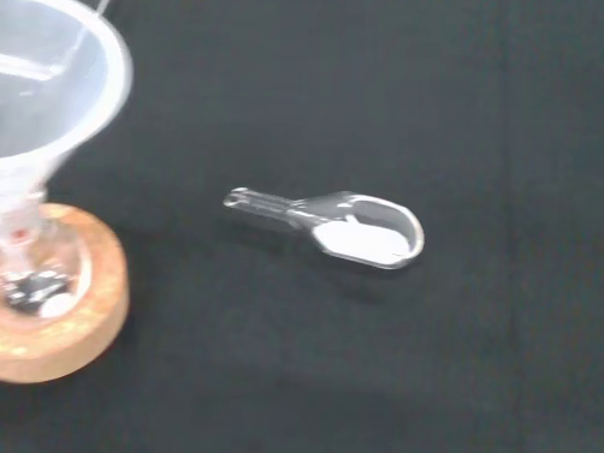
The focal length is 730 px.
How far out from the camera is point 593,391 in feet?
1.23

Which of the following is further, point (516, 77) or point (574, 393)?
point (516, 77)

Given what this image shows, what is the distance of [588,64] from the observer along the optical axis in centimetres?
50.9

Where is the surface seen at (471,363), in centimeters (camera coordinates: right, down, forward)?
(8.5, 6.9, 37.2)

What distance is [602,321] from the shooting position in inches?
15.65

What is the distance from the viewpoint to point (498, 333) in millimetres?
384

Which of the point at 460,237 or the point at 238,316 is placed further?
the point at 460,237

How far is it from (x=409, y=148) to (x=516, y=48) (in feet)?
0.43

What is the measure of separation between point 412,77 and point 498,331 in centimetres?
17.9

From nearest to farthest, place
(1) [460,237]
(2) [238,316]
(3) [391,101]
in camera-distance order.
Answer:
1. (2) [238,316]
2. (1) [460,237]
3. (3) [391,101]

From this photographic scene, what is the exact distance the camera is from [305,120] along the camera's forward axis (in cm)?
44.1

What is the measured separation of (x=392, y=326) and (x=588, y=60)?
10.38 inches

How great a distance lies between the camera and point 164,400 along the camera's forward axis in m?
0.34

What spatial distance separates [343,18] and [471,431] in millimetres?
283

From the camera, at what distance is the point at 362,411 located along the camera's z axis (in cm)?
35.0

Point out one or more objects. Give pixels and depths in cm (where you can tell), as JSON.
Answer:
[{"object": "cork ring", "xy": [31, 315]}, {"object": "big funnel", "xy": [6, 82]}, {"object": "weighing funnel", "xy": [339, 224], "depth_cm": 39.3}]

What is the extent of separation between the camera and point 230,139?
42.4 cm

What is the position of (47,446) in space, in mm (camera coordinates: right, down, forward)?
(-109, 94, 320)
